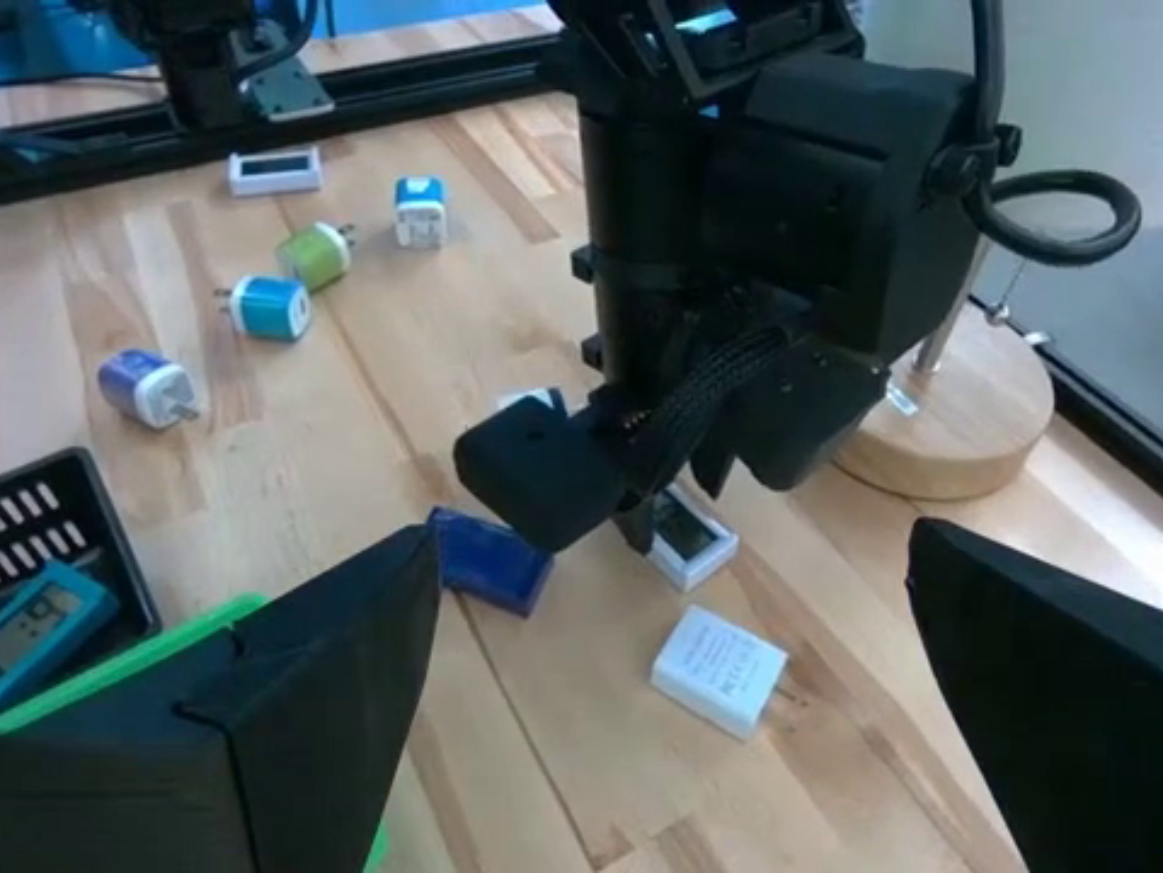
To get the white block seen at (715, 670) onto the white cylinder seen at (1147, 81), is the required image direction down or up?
Up
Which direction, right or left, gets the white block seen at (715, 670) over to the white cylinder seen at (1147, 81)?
Right
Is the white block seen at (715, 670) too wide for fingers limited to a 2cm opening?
Yes
